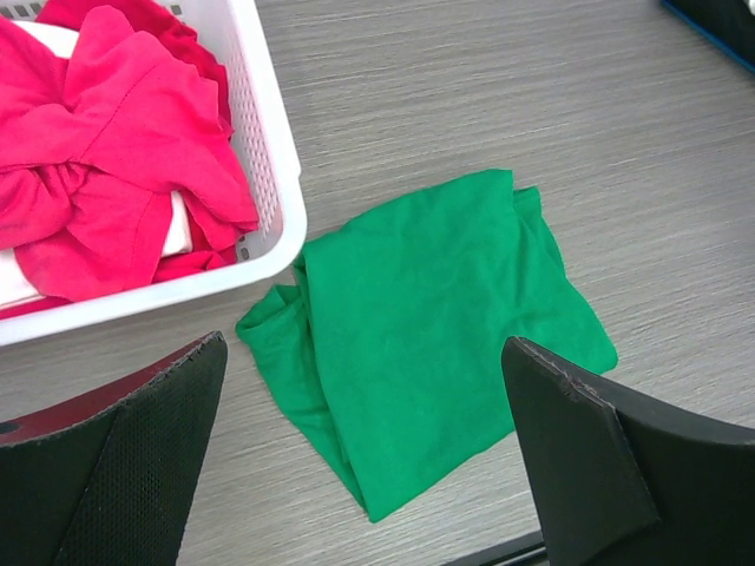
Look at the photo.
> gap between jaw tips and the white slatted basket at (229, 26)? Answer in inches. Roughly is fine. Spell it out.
Twelve inches
